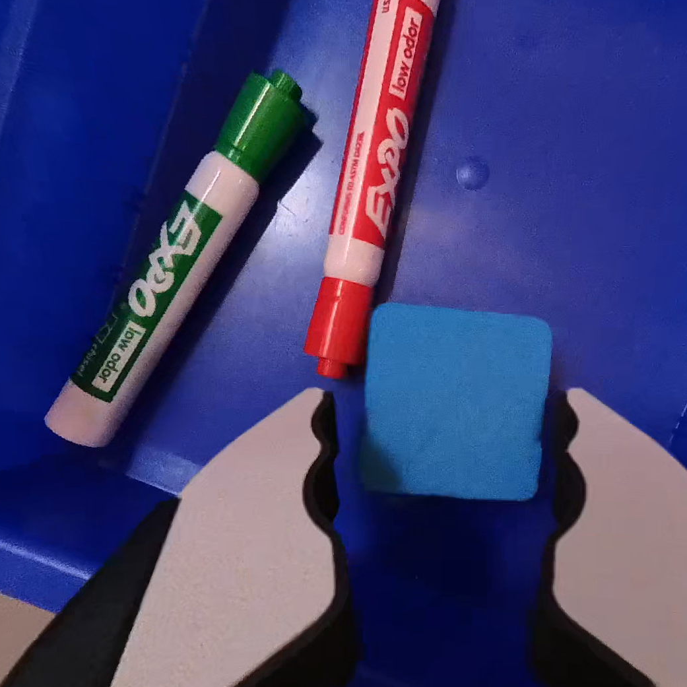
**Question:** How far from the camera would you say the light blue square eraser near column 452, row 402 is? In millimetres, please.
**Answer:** 123

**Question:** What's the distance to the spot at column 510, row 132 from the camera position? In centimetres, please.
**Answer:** 16.7

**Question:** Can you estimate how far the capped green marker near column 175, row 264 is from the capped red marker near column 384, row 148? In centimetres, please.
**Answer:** 6.7

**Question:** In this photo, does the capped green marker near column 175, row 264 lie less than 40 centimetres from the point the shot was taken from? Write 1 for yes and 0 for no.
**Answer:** 1

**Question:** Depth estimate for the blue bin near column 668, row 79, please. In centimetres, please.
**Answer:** 15.8

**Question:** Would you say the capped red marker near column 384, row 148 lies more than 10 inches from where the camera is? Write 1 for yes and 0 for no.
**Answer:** 0

